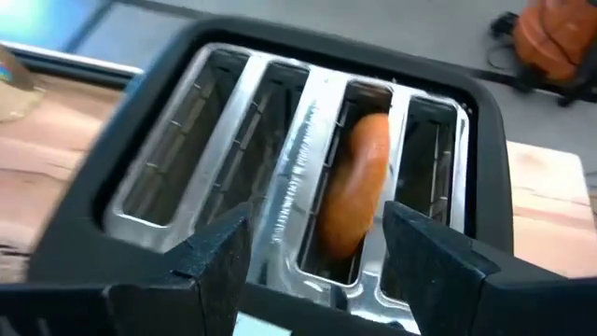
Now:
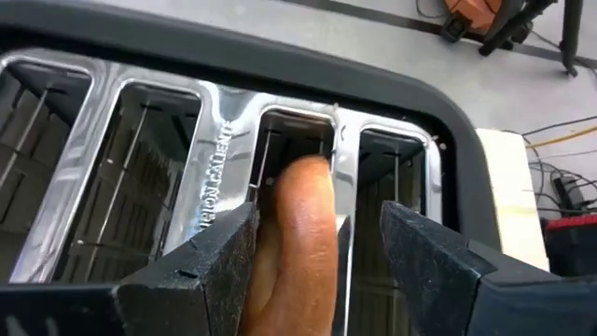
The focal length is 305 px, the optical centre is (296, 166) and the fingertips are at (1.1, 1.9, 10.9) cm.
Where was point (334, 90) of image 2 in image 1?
[394, 69]
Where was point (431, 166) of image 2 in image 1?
[460, 124]
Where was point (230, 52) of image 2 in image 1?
[332, 46]
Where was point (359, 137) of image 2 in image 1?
[409, 104]
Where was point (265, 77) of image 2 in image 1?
[351, 59]
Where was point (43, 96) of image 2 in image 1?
[215, 73]
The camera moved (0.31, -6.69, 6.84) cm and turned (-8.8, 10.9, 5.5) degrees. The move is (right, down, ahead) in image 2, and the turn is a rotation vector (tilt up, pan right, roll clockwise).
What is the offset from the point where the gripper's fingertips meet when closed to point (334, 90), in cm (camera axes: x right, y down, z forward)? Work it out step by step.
Same point in image 1: (394, 69)
Lens distortion: small
Without the rotation = (394, 69) rotated by (8.8, -10.9, -5.5) degrees = (325, 13)
Disparity in y = 13 - 90 = -77 px
Pixels from centre = 13 - 166 = -153 px
Depth = (focal length * move down - pixels from centre * move ahead) / disparity = (305 * (-6.69) - (-153) * 6.84) / (-77) = (-2040.45 - (-1046.52)) / (-77) = -993.93 / (-77) = 12.9 cm
Right of the camera = (x - centre x) * depth / focal length = (334 - 296) * 12.9 / 305 = 1.6 cm
Down from the camera = (y - centre y) * depth / focal length = (90 - 166) * 12.9 / 305 = -3.2 cm
From the fingertips = (right, down, depth) - fingertips = (1.6, -3.2, 12.9) - (1.1, 1.9, 10.9) = (0.5, -5.1, 2.0) cm
Between the fingers? no
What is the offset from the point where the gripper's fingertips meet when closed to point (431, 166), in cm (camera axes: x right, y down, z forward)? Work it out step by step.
Same point in image 1: (460, 124)
Lens distortion: small
Without the rotation = (460, 124) rotated by (8.8, -10.9, -5.5) degrees = (389, 68)
Disparity in y = 68 - 166 = -98 px
Pixels from centre = 68 - 166 = -98 px
Depth = (focal length * move down - pixels from centre * move ahead) / disparity = (305 * (-6.69) - (-98) * 6.84) / (-98) = (-2040.45 - (-670.32)) / (-98) = -1370.13 / (-98) = 14.0 cm
Right of the camera = (x - centre x) * depth / focal length = (431 - 296) * 14.0 / 305 = 6.2 cm
Down from the camera = (y - centre y) * depth / focal length = (166 - 166) * 14.0 / 305 = 0.0 cm
From the fingertips = (right, down, depth) - fingertips = (6.2, 0.0, 14.0) - (1.1, 1.9, 10.9) = (5.1, -1.9, 3.1) cm
Between the fingers? no
